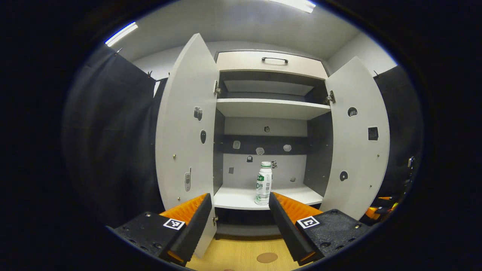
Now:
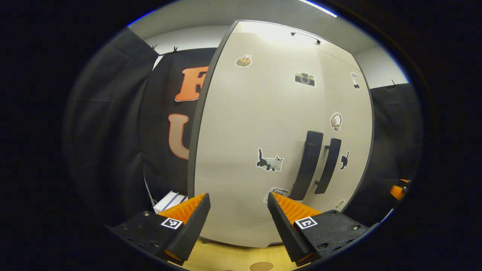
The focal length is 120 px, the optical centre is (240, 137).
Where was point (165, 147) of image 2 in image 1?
hidden
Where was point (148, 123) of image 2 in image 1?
hidden
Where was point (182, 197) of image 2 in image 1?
hidden
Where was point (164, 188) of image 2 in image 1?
hidden
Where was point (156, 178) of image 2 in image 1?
hidden
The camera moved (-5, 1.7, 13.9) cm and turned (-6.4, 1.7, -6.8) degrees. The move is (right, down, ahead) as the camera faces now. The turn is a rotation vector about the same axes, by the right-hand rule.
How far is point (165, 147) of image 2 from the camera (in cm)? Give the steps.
In image 1: hidden, so can't triangulate
Depth by eye ≈ 68.5 cm
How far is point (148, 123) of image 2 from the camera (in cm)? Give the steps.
In image 1: hidden, so can't triangulate
Depth by eye ≈ 64.6 cm
